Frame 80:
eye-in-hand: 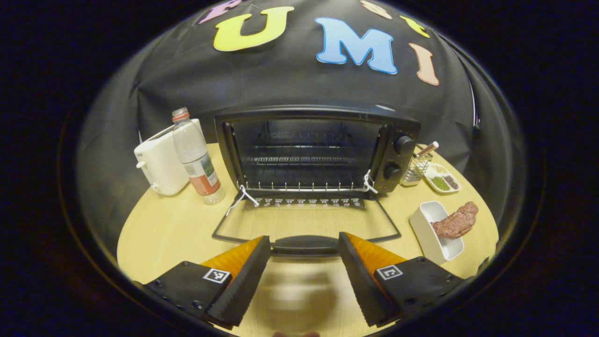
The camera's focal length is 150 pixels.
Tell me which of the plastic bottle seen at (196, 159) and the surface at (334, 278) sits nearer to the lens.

the surface at (334, 278)

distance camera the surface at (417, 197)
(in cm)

28.7 centimeters

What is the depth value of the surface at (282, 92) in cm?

47.0 centimeters

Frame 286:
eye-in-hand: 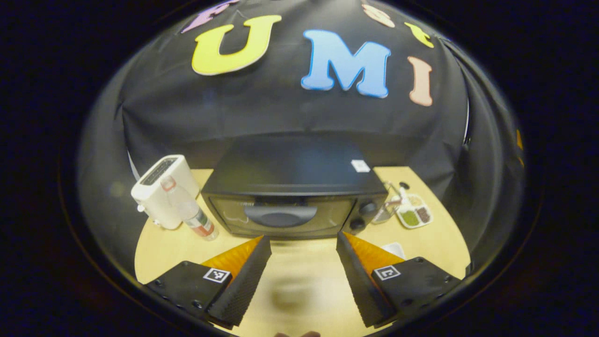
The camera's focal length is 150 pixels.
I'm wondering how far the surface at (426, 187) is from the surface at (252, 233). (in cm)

63.3 centimeters

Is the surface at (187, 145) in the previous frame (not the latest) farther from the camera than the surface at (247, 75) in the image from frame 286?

no

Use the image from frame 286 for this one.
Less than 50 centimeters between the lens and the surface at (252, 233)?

yes

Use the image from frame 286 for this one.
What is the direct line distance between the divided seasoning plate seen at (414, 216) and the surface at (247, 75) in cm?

69.0 centimeters

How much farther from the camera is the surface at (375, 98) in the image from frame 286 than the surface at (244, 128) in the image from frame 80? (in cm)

14.4 centimeters

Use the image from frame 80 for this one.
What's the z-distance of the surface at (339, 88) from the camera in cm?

46.3 centimeters

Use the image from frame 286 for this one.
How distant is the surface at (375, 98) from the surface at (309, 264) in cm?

55.6 centimeters

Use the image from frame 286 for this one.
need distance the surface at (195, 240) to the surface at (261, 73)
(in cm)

54.3 centimeters

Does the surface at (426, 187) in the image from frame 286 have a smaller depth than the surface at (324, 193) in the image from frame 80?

no

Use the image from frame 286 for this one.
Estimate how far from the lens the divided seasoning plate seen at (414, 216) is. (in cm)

32.7 centimeters

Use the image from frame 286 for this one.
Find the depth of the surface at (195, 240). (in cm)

25.7 centimeters

